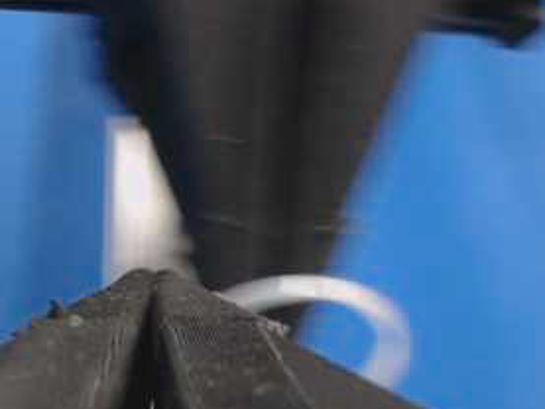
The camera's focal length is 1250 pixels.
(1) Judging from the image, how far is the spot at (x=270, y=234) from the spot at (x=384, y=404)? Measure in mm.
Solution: Approximately 125 mm
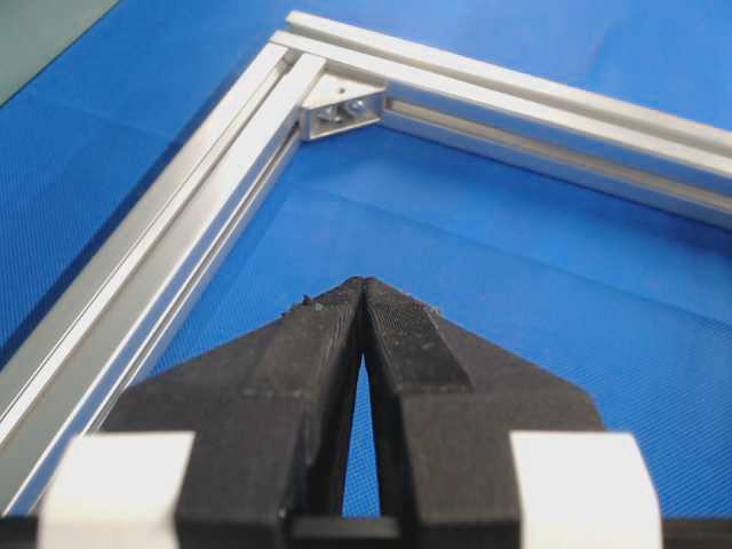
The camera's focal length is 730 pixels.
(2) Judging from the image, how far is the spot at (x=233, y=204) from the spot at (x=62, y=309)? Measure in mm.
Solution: Approximately 74 mm
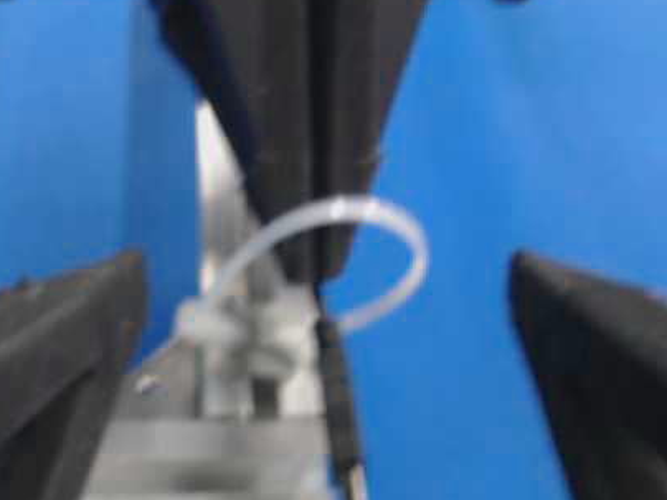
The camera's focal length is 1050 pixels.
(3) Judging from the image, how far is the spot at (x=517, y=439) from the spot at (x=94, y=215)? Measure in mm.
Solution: Approximately 136 mm
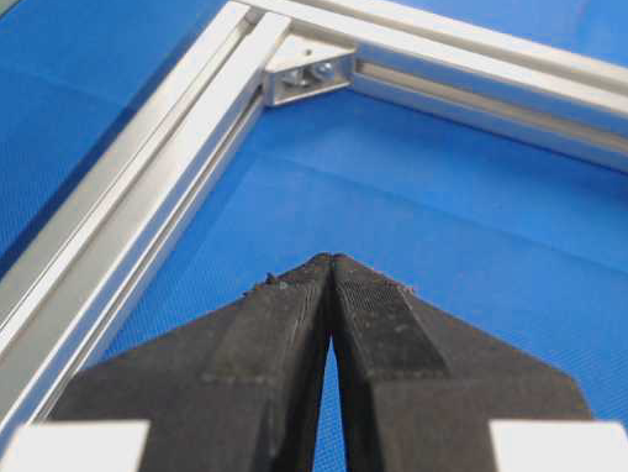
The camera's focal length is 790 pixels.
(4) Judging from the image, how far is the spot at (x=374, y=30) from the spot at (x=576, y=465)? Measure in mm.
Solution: Approximately 267 mm
